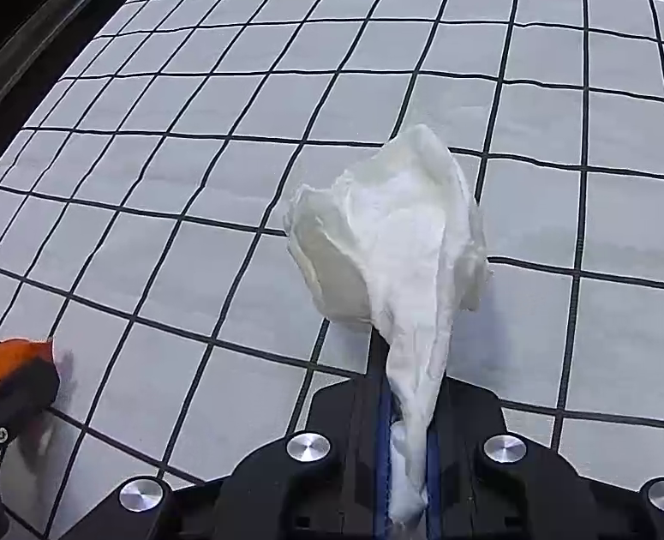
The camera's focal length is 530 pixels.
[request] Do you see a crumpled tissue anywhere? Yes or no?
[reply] Yes.
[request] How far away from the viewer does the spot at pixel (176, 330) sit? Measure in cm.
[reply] 19.0
